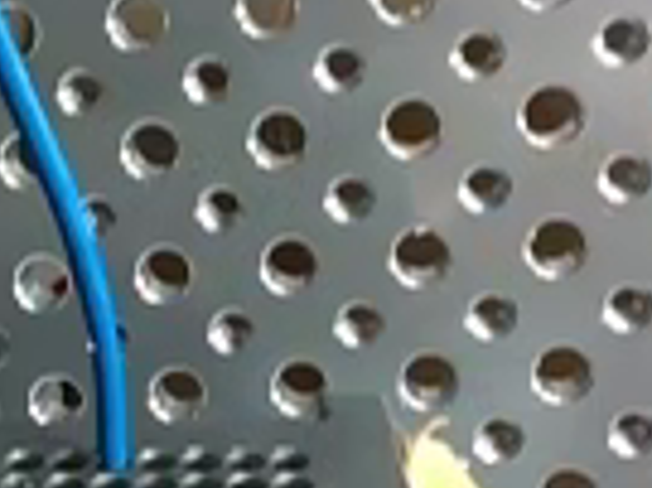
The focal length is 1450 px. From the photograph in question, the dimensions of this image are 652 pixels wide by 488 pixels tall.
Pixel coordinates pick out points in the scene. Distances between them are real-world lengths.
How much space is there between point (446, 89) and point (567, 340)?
0.043 meters

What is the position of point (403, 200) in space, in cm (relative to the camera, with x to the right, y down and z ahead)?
(1.2, -0.7, 22.6)

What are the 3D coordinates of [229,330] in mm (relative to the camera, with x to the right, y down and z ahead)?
(-16, 14, 236)

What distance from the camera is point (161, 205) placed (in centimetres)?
22.7

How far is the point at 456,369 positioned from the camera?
23.2 centimetres

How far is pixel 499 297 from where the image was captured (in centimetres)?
23.1

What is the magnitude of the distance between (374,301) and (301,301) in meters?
0.011

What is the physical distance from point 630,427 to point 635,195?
0.123 ft

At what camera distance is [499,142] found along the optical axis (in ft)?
0.735

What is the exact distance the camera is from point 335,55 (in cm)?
22.5

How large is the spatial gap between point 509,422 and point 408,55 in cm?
6.0

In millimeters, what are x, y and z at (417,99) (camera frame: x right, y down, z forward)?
(14, -22, 223)

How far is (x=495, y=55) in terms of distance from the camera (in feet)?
0.733

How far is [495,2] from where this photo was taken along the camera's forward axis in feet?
0.721

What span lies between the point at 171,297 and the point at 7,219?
0.096ft

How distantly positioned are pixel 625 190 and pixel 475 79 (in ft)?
0.092

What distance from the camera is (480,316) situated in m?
0.233

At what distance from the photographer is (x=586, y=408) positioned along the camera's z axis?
0.763ft
